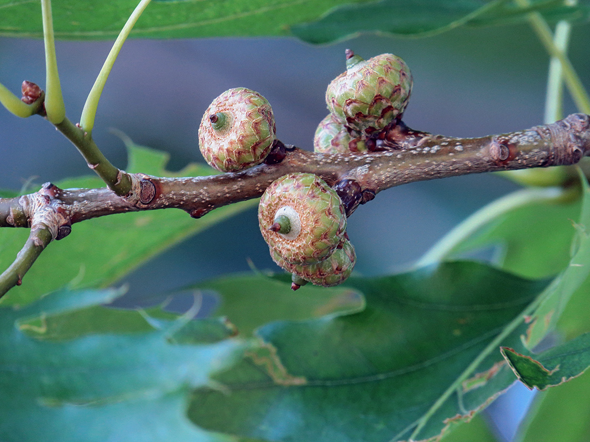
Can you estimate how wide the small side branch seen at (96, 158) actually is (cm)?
Looks like 0.3cm.
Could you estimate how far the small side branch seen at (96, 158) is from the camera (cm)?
I'd say 11.7cm.
